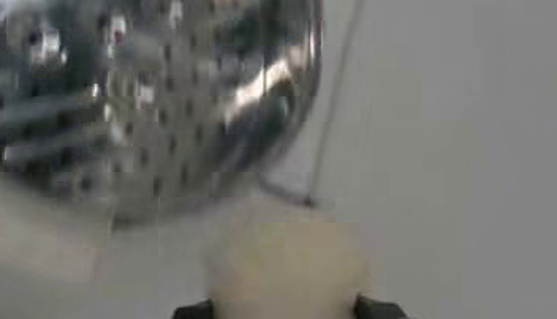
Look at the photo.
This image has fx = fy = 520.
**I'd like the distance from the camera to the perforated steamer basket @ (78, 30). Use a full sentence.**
In this image, the depth of the perforated steamer basket @ (78, 30) is roughly 36.7 cm.

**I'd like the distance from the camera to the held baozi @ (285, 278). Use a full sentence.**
In this image, the depth of the held baozi @ (285, 278) is roughly 23.1 cm.

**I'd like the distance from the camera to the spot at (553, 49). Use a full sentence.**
In this image, the depth of the spot at (553, 49) is roughly 52.4 cm.

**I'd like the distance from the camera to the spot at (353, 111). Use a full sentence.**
In this image, the depth of the spot at (353, 111) is roughly 66.1 cm.

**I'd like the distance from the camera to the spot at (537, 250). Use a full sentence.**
In this image, the depth of the spot at (537, 250) is roughly 46.8 cm.

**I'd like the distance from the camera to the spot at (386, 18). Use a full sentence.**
In this image, the depth of the spot at (386, 18) is roughly 67.7 cm.

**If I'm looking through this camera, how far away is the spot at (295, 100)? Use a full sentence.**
The depth of the spot at (295, 100) is 38.7 cm.

